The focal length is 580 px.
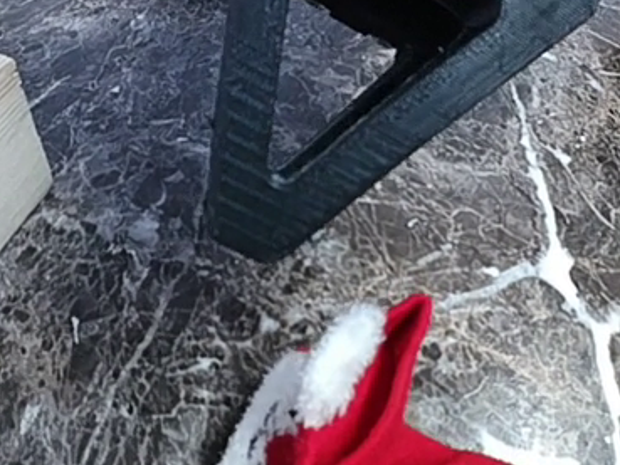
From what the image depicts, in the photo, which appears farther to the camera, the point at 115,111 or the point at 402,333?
the point at 115,111

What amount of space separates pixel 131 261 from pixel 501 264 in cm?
11.5

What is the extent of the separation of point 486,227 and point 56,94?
0.578 ft

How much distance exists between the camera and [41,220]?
0.582ft

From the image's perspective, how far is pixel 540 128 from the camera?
8.74 inches

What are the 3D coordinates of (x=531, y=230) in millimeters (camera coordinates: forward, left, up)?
(186, -75, 0)

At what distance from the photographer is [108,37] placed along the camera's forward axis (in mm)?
248

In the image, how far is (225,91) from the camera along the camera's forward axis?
98 mm

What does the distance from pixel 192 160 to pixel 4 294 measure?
0.08 meters

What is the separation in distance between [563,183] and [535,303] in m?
0.06

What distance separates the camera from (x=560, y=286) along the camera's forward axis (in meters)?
0.17

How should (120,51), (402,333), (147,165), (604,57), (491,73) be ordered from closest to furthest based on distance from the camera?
(491,73)
(402,333)
(147,165)
(120,51)
(604,57)

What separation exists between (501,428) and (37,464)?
12.1cm

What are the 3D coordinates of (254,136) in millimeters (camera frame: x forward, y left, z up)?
(99, 10, 17)

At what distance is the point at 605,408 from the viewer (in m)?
0.14

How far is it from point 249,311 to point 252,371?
0.02 metres

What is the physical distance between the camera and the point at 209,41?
0.25 metres

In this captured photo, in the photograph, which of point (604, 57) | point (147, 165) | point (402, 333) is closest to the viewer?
point (402, 333)

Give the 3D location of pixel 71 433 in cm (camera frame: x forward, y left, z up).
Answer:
(13.4, 6.1, -5.2)

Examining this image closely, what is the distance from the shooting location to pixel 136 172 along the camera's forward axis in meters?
0.19

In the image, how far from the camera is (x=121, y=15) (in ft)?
0.86

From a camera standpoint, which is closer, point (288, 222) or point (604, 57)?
point (288, 222)

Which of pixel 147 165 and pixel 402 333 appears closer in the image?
pixel 402 333
